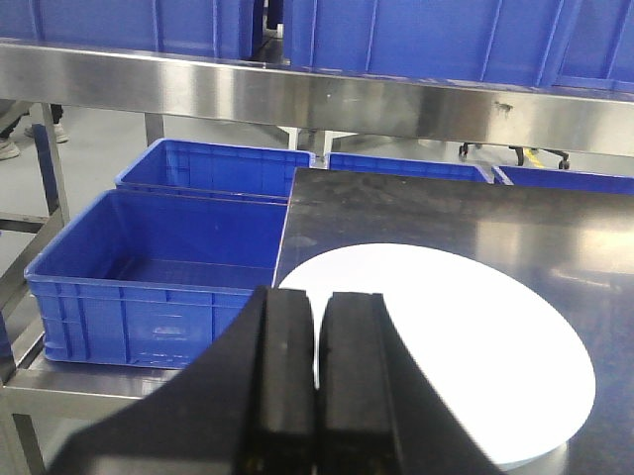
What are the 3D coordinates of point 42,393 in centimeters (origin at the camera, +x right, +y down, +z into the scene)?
(-40.3, 27.3, 75.5)

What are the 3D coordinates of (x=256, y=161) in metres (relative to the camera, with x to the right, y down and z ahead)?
(-0.125, -0.133, 1.220)

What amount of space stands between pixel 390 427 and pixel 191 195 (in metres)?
1.019

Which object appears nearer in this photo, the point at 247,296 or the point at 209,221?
the point at 247,296

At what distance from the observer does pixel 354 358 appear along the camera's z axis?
8.7 centimetres

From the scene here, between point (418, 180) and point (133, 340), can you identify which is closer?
point (418, 180)

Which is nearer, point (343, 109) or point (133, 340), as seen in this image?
point (343, 109)

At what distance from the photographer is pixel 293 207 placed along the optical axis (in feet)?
1.506

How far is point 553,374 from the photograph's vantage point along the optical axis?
0.911 feet

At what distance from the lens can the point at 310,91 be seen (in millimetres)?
517

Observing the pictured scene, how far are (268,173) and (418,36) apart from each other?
2.378 ft

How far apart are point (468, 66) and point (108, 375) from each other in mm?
696

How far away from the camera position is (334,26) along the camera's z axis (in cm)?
54.1

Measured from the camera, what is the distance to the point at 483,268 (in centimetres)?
34.8

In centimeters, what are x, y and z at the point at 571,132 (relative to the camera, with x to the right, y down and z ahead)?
(27.7, -8.7, 51.9)

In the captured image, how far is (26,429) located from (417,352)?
80.2 cm

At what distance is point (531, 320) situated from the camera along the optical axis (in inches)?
12.31

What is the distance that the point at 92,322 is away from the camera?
30.78 inches

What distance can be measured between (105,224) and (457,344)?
872 mm

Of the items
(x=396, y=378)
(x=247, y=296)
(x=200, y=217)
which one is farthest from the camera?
(x=200, y=217)

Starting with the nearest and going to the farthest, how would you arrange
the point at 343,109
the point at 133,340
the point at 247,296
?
the point at 343,109, the point at 247,296, the point at 133,340

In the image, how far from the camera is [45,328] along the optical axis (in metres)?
0.794

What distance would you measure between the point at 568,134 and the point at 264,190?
0.821 metres
